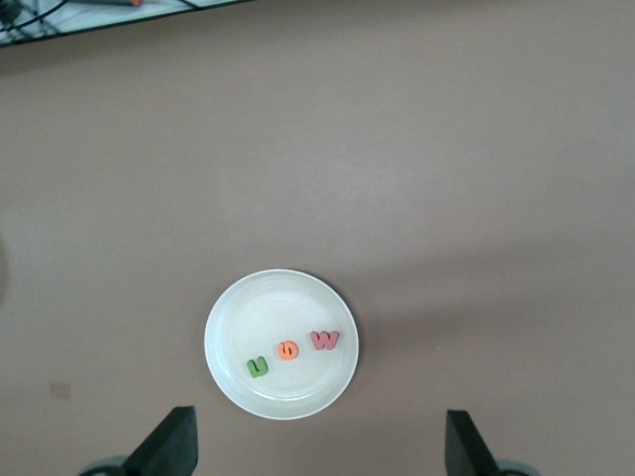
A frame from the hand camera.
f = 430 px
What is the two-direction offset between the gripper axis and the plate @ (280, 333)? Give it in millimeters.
Move the gripper 81 mm left and 77 mm down.

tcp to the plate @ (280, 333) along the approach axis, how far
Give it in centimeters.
It's 39.2 cm.

